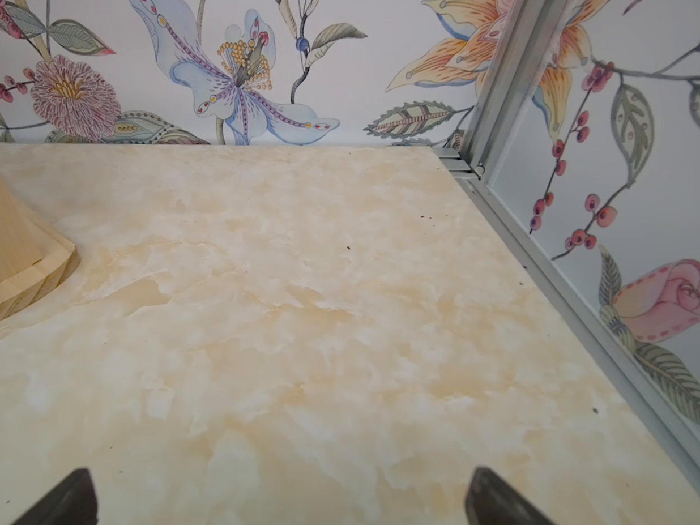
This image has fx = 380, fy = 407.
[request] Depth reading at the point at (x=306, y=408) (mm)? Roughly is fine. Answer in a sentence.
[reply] The point at (x=306, y=408) sits about 204 mm away.
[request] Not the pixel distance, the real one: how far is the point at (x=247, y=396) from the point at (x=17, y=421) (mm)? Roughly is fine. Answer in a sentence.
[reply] I'd say 118 mm.
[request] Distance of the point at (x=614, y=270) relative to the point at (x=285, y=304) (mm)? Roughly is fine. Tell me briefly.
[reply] Looks like 289 mm.
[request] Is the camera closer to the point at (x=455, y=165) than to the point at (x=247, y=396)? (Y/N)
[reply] N.
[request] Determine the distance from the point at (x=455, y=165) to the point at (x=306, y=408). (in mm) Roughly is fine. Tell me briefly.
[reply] Approximately 369 mm.
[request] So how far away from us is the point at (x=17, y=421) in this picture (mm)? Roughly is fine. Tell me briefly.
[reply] Maybe 162 mm.
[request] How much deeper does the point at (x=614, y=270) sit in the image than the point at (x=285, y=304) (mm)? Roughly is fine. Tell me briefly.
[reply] About 116 mm.
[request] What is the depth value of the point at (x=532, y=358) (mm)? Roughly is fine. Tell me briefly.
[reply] 263 mm or so.
